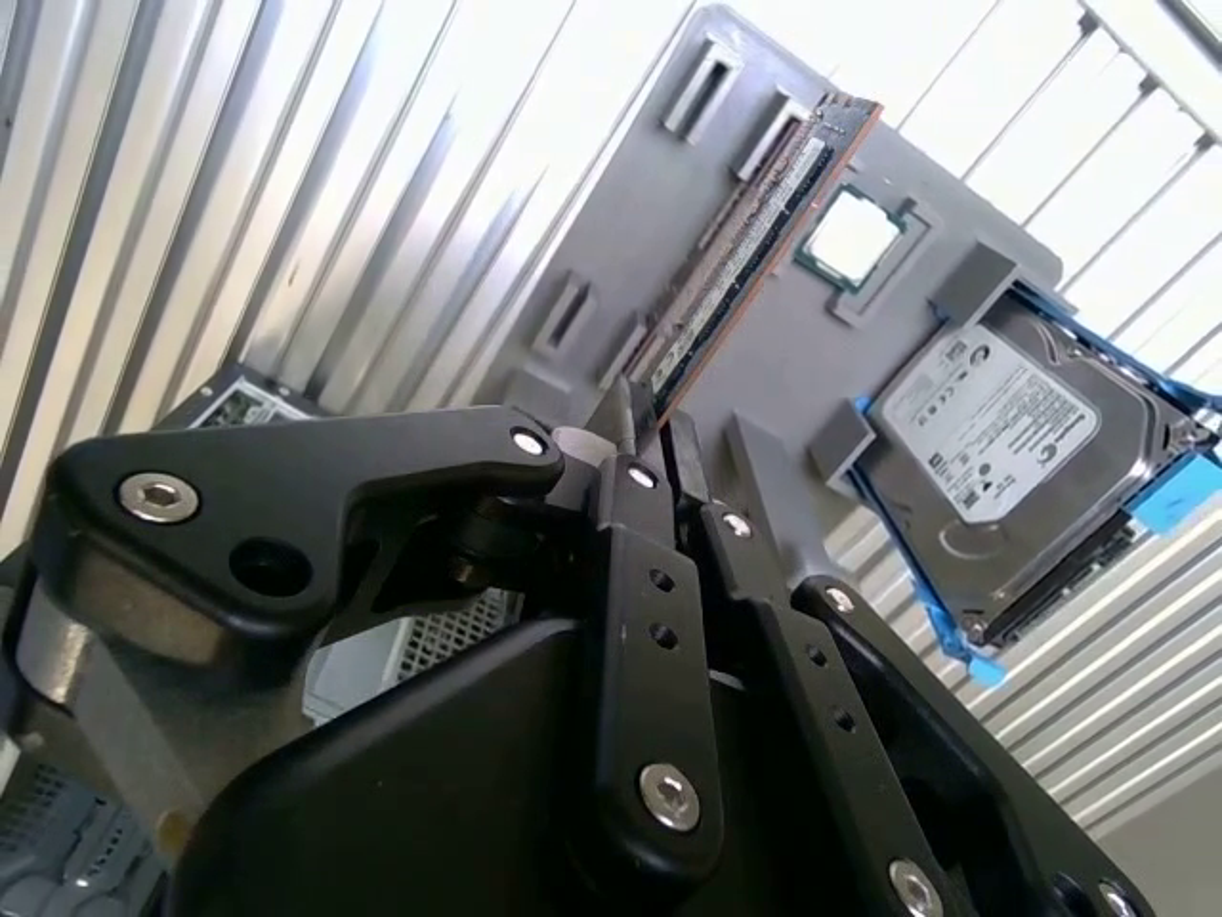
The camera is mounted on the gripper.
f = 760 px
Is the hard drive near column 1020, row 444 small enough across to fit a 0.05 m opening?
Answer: no
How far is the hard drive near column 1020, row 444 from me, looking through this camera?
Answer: 0.281 m
